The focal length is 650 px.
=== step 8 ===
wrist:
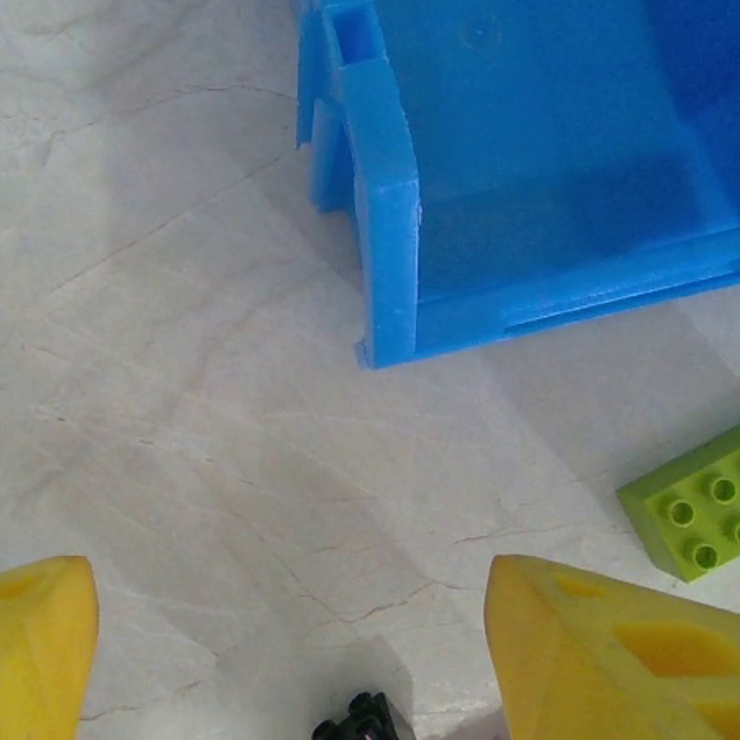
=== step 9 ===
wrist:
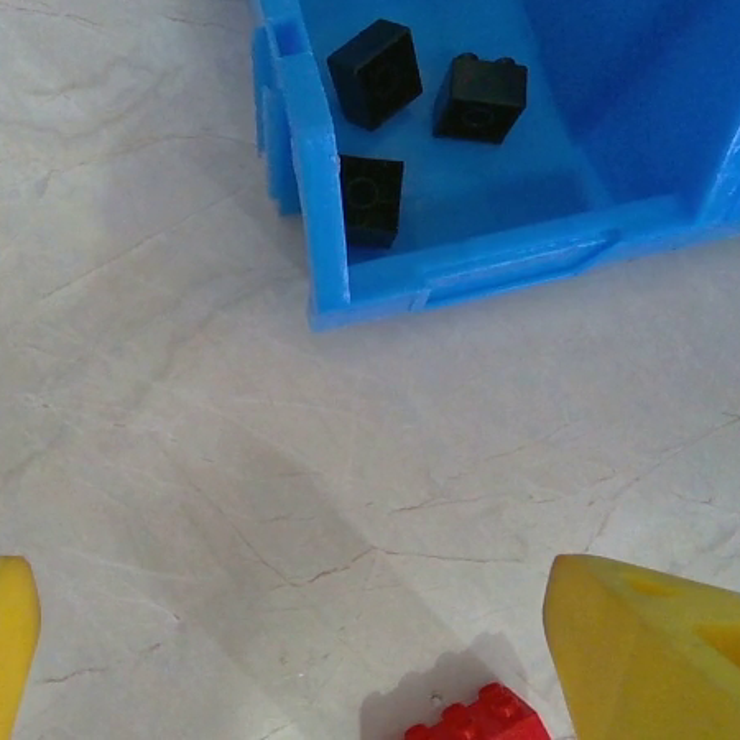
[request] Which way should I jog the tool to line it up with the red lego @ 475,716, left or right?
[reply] right
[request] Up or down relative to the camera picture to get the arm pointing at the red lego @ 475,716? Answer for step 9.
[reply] down
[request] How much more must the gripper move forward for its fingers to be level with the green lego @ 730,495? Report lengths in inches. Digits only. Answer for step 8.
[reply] 4.0
